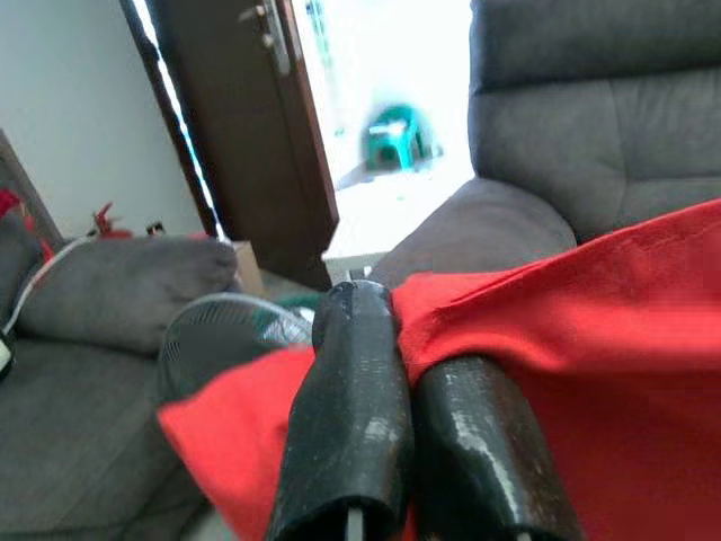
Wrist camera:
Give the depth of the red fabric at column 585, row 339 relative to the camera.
6.4 centimetres

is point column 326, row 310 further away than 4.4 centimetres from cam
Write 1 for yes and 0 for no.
1

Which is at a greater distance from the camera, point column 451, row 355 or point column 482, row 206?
point column 482, row 206

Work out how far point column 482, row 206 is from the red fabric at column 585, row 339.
78.9 centimetres

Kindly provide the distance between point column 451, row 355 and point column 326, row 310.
2.5 centimetres

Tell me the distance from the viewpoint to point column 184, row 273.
87.5 centimetres

